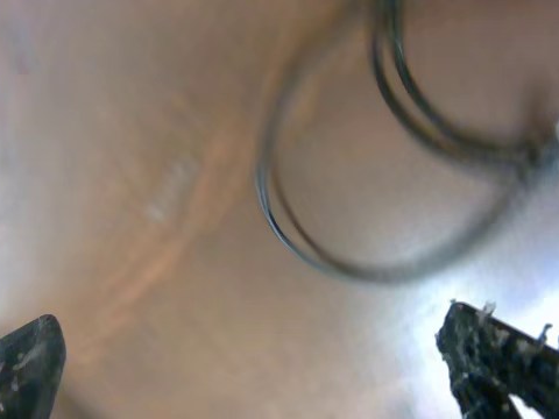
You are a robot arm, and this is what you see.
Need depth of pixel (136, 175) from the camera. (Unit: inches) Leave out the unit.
12.3
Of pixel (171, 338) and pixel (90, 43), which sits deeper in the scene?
pixel (171, 338)
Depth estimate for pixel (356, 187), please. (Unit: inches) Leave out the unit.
9.1
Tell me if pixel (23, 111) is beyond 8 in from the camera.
Yes
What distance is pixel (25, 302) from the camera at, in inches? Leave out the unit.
19.4
